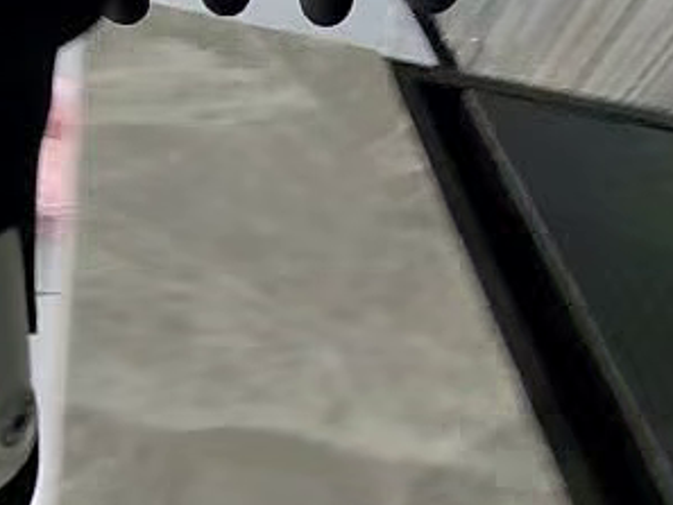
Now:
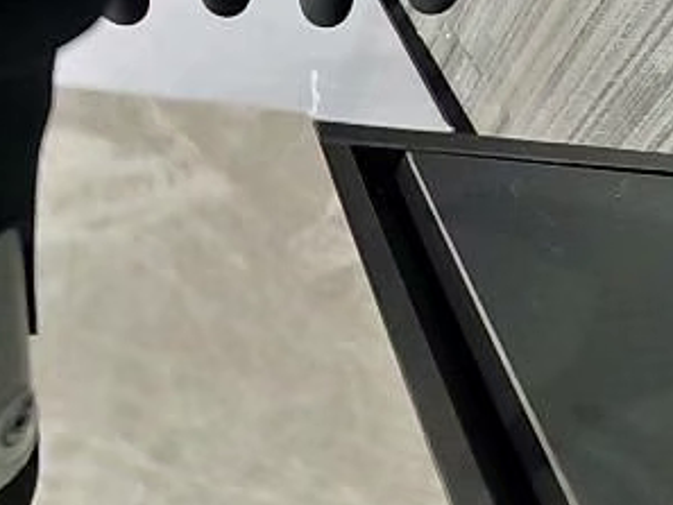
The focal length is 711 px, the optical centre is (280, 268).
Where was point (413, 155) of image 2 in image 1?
[476, 92]
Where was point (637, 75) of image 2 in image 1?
[660, 79]
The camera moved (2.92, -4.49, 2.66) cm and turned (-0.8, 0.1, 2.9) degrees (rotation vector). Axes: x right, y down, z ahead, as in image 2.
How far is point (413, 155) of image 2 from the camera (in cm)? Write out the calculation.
Same point in image 1: (476, 92)
Lens distortion: small
With the camera's turn undone = (476, 92) rotated by (0.8, -0.1, -2.9) degrees = (466, 72)
Shift in y = 72 - 155 = -83 px
Pixels from centre = 72 - 268 = -196 px
Depth = (focal length · move down - pixels from centre · move ahead) / shift = (711 · (-4.49) - (-196) · 2.66) / (-83) = (-3192.39 - (-521.36)) / (-83) = -2671.03 / (-83) = 32.2 cm
